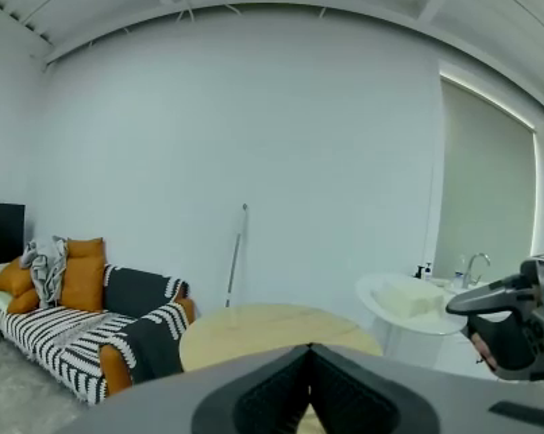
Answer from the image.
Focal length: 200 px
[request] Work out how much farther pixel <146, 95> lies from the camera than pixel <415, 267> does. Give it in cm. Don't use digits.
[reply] Twenty-nine centimetres
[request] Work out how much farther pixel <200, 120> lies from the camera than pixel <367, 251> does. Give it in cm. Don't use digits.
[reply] Seventeen centimetres
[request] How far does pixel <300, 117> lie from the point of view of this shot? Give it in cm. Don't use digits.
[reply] One hundred nineteen centimetres
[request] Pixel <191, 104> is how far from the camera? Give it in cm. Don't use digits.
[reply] One hundred twenty-nine centimetres
